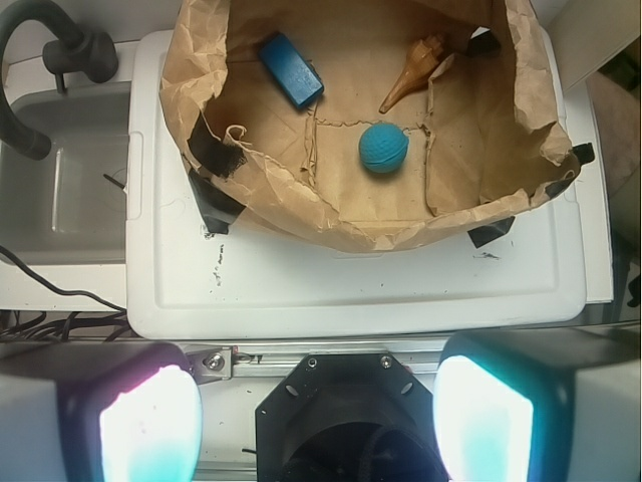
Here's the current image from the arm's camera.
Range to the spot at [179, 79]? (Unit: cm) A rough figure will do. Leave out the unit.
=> 20
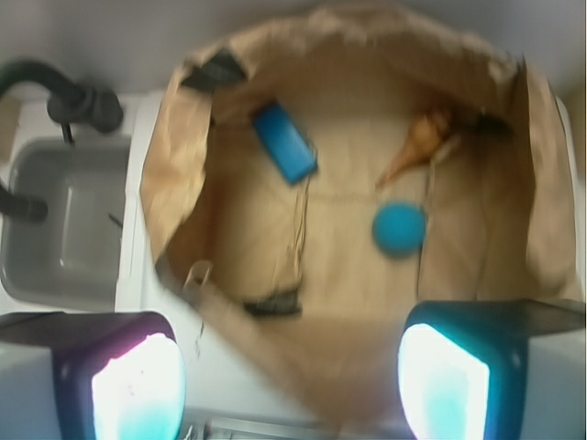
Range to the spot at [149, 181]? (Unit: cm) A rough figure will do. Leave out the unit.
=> 18
